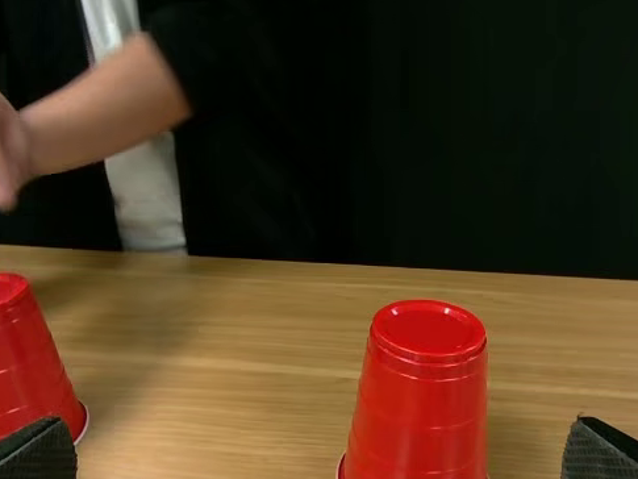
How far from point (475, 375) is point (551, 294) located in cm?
35.4

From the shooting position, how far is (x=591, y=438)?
0.08 m

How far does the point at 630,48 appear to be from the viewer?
2.127ft

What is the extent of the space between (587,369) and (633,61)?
43.6 cm

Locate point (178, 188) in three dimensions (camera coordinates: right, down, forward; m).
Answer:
(-0.185, -0.066, 0.676)

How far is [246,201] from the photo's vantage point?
0.65 meters

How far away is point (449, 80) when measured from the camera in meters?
0.66

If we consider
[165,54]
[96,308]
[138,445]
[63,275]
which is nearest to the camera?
[138,445]

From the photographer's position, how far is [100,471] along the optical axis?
32.5 centimetres

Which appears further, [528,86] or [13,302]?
[528,86]

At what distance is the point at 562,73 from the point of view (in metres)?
0.66

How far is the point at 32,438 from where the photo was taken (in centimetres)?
8.1

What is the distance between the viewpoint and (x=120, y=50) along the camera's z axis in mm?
484

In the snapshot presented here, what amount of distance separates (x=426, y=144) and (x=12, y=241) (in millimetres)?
611

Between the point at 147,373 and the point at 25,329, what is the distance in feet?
0.43

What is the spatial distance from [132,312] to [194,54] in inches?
10.50

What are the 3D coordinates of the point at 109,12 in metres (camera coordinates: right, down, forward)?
(-0.227, -0.247, 0.559)

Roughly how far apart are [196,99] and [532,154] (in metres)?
0.45

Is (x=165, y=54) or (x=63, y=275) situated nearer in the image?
(x=165, y=54)

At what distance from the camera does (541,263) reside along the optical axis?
2.449ft

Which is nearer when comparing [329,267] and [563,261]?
[329,267]

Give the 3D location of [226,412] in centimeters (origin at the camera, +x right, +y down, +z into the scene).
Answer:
(-7.0, 13.1, 38.1)

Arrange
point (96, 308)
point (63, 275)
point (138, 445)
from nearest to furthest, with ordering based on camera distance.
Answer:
point (138, 445) < point (96, 308) < point (63, 275)
